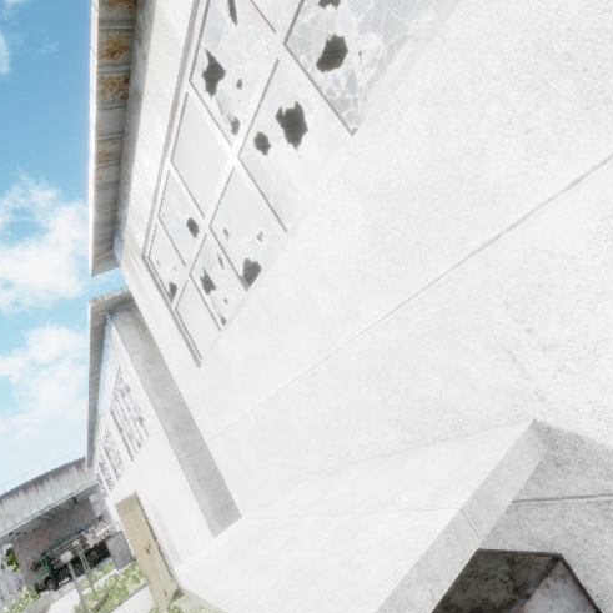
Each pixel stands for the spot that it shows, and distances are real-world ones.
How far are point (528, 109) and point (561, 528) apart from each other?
2.24 meters

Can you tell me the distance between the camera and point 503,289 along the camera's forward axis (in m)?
2.12

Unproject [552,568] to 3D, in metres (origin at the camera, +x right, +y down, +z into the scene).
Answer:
(1.37, 1.46, 2.43)

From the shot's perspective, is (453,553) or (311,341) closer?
(453,553)

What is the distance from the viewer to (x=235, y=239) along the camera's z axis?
8.93 metres

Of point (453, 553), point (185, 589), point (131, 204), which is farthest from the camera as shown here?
point (185, 589)

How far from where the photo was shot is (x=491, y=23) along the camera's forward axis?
1716mm

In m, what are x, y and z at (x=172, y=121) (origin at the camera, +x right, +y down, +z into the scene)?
(-1.49, -2.06, 4.22)

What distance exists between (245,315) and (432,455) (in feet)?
7.87

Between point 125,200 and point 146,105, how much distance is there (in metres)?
2.02

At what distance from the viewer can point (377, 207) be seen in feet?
8.30

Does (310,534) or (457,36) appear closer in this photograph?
(457,36)

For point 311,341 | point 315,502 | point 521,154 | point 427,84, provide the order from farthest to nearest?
1. point 311,341
2. point 315,502
3. point 427,84
4. point 521,154

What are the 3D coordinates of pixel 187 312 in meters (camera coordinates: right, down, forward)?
(-2.32, 0.09, 7.66)

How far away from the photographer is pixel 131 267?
699cm

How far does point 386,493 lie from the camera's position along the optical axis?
2.51m

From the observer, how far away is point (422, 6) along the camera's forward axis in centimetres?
717

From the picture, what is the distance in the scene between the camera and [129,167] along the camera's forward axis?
5.51m

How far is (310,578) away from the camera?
6.62 ft

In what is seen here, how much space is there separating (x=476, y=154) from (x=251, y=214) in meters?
7.95

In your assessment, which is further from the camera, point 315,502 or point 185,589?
point 185,589

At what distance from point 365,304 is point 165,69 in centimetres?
319

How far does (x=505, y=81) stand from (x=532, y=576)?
21.9ft
